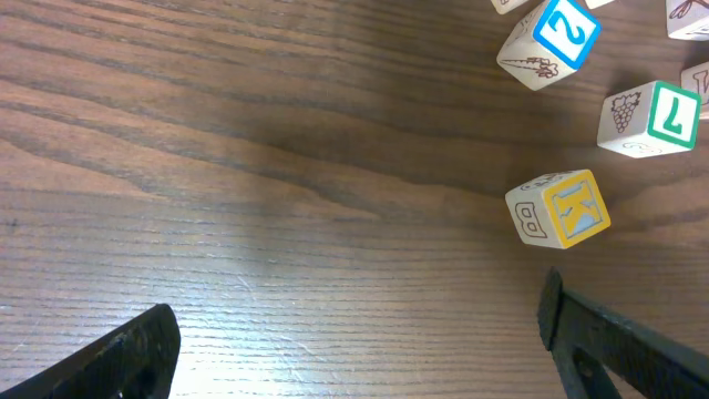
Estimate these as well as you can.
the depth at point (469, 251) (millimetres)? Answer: 192
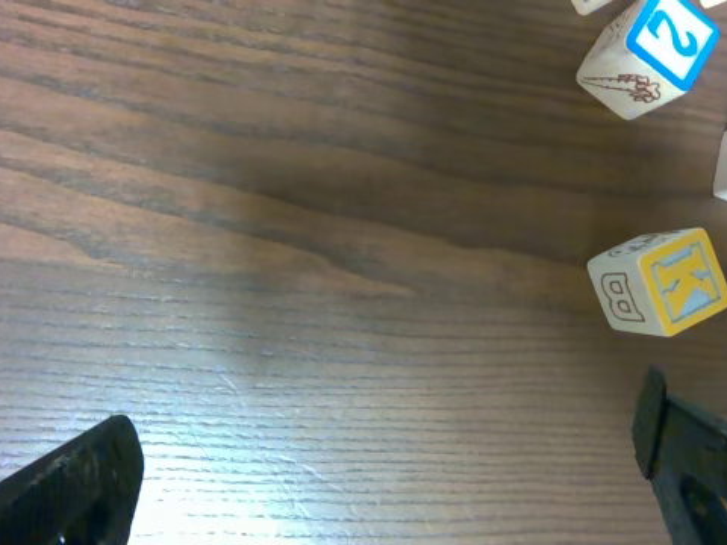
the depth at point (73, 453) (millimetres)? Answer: 78
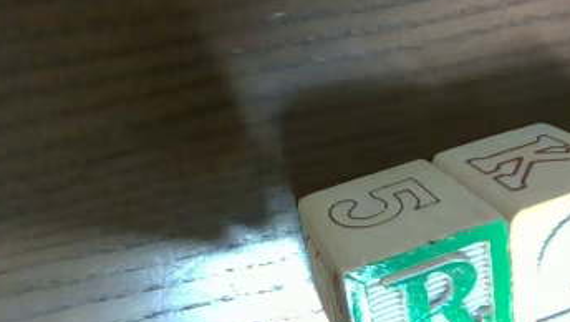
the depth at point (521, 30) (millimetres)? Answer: 112
